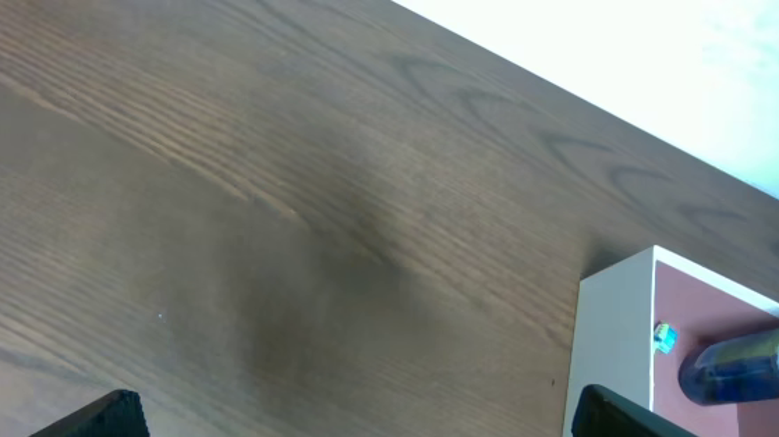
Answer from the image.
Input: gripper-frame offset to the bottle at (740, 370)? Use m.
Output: right: 0.322, down: 0.178 and forward: 0.218
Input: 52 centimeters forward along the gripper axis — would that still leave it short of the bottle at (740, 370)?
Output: no
